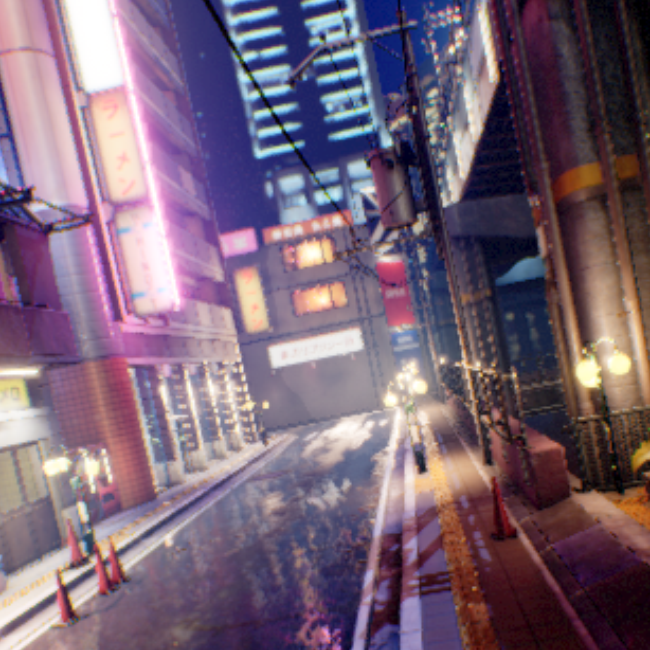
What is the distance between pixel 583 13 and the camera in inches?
417

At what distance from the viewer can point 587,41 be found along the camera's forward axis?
10553mm

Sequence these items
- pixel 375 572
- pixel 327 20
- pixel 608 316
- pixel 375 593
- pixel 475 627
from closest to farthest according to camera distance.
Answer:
1. pixel 475 627
2. pixel 375 593
3. pixel 375 572
4. pixel 608 316
5. pixel 327 20

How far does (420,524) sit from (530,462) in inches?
87.2

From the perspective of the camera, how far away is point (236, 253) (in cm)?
4568

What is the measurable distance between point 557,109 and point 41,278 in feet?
37.6

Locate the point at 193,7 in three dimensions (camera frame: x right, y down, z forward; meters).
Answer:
(-13.45, -32.42, 76.58)

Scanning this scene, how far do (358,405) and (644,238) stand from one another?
3456 centimetres

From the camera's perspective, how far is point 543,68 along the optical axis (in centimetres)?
1116

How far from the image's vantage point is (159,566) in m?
12.6

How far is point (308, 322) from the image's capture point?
45.1 m

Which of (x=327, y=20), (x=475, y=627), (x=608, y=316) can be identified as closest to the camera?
(x=475, y=627)

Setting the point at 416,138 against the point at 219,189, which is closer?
the point at 416,138

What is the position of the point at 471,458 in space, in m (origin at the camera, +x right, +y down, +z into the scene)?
(3.63, 3.36, 16.24)

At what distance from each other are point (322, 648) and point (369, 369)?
123 ft

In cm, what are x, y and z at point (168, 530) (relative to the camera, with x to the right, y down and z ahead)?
(-378, 509, 1615)

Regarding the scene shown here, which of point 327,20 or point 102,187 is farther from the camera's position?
point 327,20

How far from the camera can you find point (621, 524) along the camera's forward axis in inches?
310

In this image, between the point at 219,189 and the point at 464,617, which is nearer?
the point at 464,617

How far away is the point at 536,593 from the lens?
687cm

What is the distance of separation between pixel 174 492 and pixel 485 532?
46.4 ft

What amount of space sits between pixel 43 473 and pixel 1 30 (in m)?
13.1

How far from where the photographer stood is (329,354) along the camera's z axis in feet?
146
